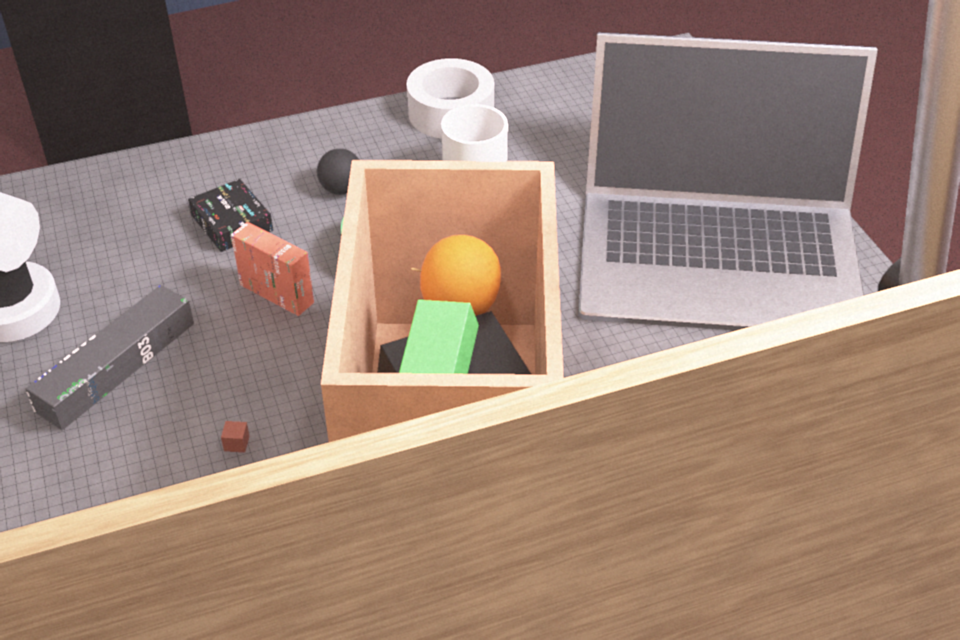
- the cube at <235, 436> camera range: 4 feet
- Euclidean the box at <228, 212>–the surface at <649, 42>: 2 feet
- sensor-to-box at <228, 212> distance: 5 feet
